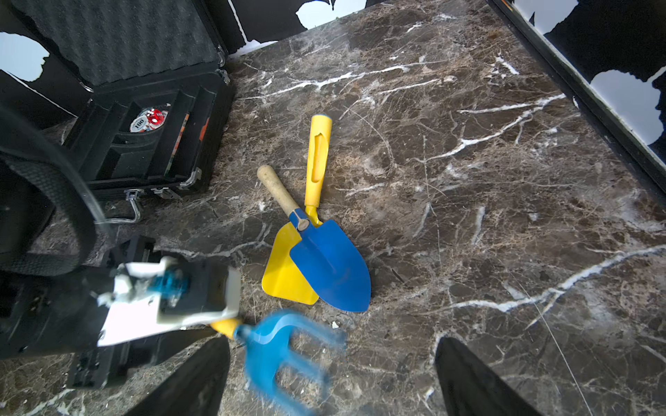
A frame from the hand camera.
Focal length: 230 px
[request] hey which is further back, point (58, 166) or point (595, 93)
[reply] point (595, 93)
[request] hey which is further back, point (539, 125) or point (94, 355)
[reply] point (539, 125)
[request] hey which is further back, point (454, 350) or point (103, 323)
[reply] point (103, 323)
[request] What's the camera's distance to point (567, 52)? A rough figure will do.
[reply] Close to 351 mm.
[request] Point (58, 166) from point (454, 350), distance? A rough figure will do.
[reply] roughly 209 mm
